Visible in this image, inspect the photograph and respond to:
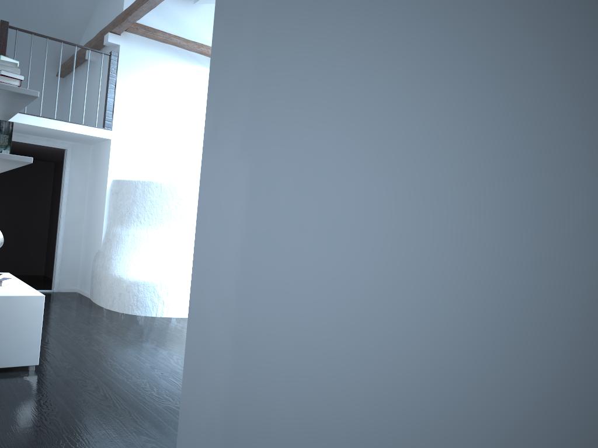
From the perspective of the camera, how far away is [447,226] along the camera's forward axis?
0.47 metres

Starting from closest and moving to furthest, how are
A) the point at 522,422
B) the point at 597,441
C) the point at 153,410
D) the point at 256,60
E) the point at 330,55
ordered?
the point at 597,441, the point at 522,422, the point at 330,55, the point at 256,60, the point at 153,410

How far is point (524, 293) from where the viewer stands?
0.41m

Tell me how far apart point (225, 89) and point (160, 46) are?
6.91m

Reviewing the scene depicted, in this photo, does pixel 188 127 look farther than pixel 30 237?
No

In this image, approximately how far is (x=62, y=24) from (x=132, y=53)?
2.03 metres

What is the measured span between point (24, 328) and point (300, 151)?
11.2 ft

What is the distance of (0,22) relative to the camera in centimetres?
595

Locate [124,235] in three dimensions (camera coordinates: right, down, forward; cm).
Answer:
(-218, 15, 645)

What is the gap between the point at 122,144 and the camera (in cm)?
684

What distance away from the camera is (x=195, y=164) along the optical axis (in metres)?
7.49

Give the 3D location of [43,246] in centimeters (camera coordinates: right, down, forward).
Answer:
(-450, 40, 912)

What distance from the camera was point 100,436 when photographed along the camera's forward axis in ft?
8.25

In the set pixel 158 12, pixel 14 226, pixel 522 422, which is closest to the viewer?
pixel 522 422

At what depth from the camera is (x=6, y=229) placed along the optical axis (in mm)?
8756

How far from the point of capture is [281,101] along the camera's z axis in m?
0.70

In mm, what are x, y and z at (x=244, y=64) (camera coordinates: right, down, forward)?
(-82, -241, 783)

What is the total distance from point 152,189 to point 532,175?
6.33 meters

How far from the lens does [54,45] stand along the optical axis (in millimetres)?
8395

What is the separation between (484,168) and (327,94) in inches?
9.5

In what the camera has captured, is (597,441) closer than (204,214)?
Yes

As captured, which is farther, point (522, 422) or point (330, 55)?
point (330, 55)

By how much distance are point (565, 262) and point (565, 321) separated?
0.04m
